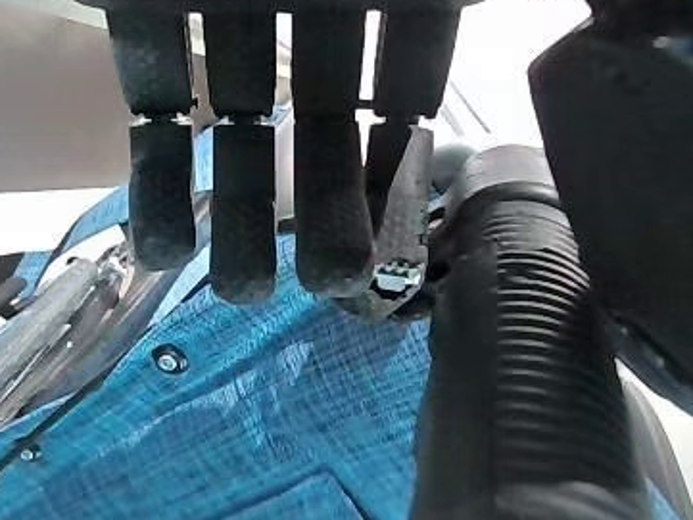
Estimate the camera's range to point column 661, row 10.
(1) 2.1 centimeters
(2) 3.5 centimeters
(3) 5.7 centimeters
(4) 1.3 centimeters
3
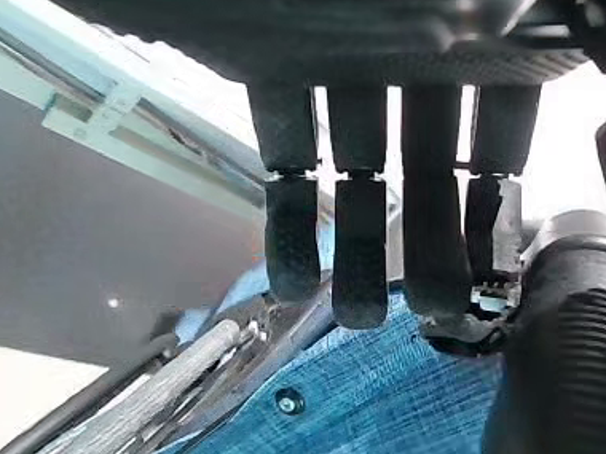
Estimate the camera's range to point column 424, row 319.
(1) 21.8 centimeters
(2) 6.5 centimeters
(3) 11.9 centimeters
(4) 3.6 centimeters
3
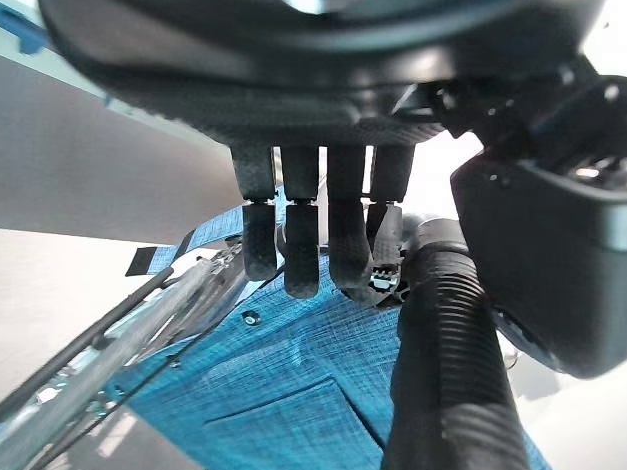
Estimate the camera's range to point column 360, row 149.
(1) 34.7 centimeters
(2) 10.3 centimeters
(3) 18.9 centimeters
2
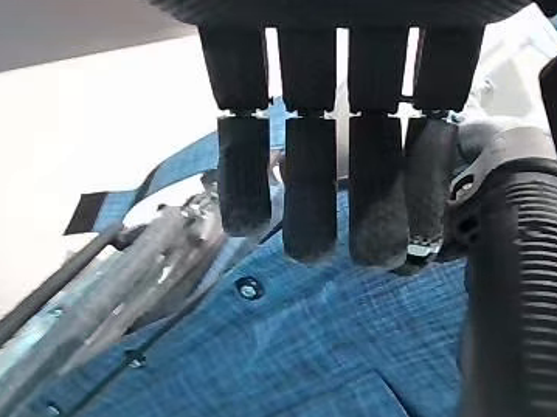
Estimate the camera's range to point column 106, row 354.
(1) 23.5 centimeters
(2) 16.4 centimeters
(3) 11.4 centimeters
2
